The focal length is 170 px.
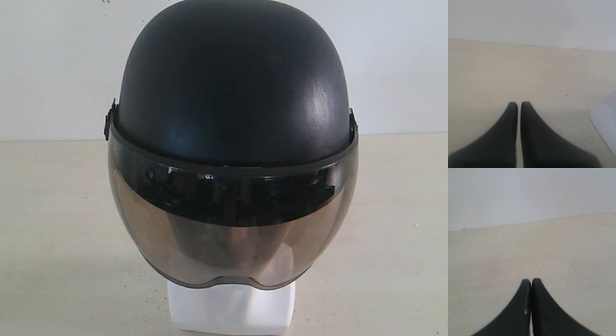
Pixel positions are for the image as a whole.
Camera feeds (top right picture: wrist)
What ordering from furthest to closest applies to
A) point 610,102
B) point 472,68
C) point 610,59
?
point 610,59 → point 472,68 → point 610,102

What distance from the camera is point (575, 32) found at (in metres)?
0.69

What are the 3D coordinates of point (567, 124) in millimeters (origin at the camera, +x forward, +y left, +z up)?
(377, -74, -86)

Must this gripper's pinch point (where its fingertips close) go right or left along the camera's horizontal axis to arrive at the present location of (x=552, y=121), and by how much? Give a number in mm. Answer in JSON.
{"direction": "right", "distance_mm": 49}

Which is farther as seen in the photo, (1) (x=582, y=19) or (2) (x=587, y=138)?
(1) (x=582, y=19)

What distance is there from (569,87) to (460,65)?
0.32 m

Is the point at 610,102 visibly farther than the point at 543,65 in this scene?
No

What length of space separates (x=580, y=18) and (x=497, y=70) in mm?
378

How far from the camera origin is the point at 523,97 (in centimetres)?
42.6

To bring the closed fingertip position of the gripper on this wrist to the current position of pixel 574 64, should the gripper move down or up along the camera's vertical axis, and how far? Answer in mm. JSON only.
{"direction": "up", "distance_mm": 97}

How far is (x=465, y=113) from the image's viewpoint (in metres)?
0.35

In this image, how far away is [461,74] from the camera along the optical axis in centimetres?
45.8

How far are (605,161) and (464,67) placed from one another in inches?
16.17

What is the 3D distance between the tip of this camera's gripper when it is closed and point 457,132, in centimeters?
24.0

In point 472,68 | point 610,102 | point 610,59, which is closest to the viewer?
point 610,102

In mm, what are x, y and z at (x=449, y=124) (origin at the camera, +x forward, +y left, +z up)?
(323, 157, -77)

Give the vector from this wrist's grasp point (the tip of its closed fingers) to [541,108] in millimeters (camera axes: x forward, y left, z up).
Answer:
(284, -28, -30)

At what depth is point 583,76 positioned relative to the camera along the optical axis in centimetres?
56.1

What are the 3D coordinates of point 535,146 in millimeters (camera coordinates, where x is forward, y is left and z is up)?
(65, -1, -23)

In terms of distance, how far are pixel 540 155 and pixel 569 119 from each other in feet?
1.14

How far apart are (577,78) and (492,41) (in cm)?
34.9

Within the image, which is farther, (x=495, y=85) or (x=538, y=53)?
(x=538, y=53)

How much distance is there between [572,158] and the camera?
56 mm

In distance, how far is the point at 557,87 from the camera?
1.592 ft

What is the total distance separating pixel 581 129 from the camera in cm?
37.4

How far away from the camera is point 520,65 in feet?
1.80
